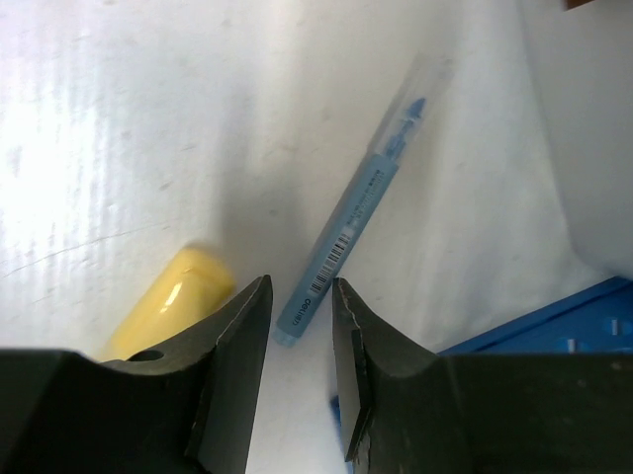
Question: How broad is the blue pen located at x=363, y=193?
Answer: 1.4 cm

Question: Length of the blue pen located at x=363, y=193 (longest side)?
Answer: 11.2 cm

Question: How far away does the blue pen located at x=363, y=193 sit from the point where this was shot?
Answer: 14.9 cm

